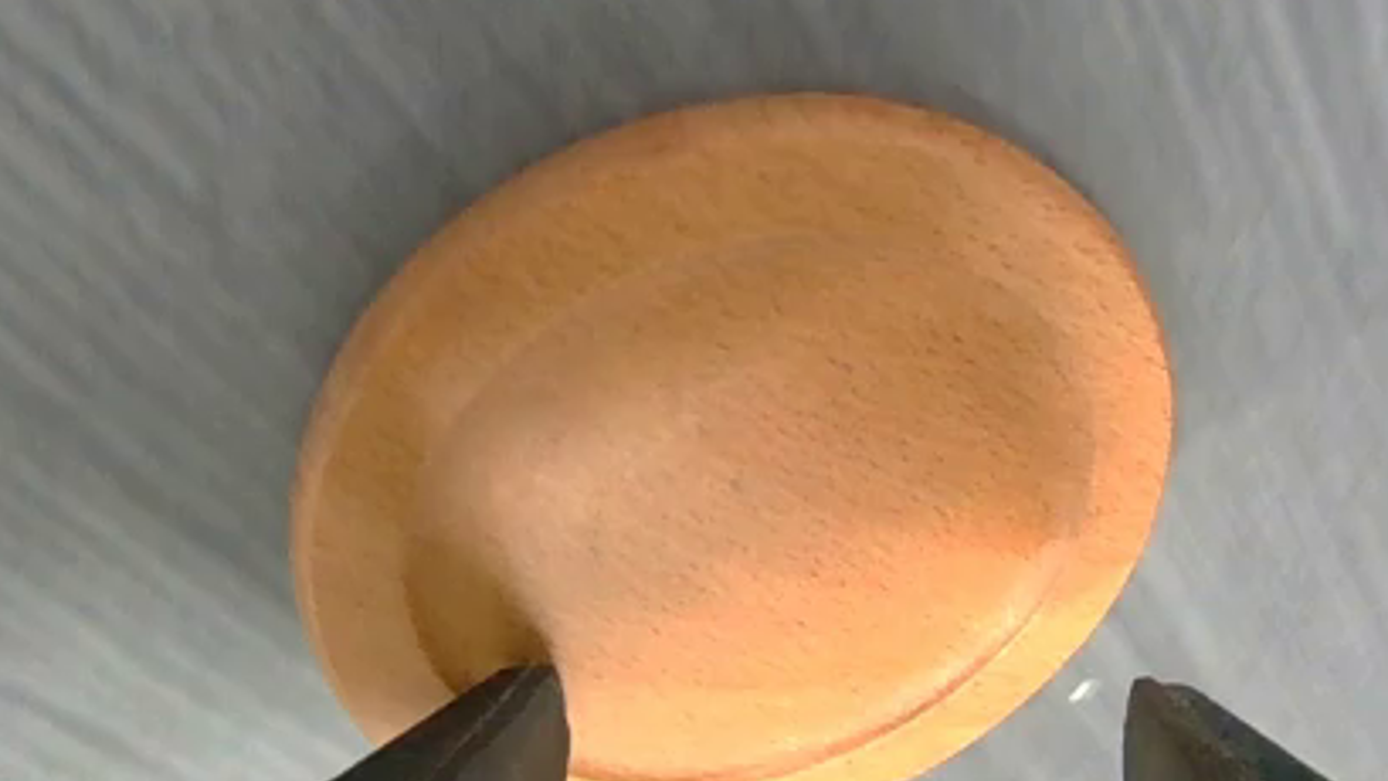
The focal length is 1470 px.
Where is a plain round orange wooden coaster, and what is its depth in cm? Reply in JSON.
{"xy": [741, 432], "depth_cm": 13.7}
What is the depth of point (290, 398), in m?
0.128
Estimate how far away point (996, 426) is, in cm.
14.7
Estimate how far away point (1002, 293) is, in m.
0.138
